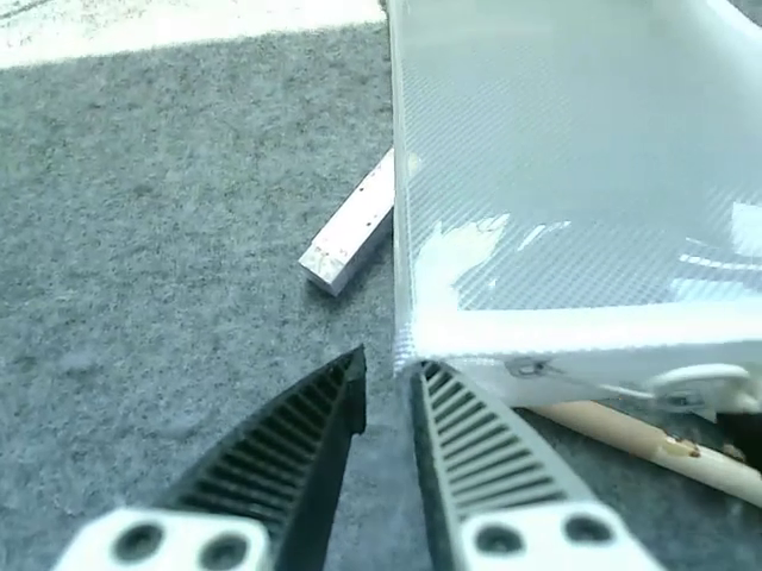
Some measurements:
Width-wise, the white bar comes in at 2.0 cm.
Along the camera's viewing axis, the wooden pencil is 16.3 cm out.
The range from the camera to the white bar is 19.4 cm.
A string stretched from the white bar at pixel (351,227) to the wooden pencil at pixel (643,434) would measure 11.6 cm.
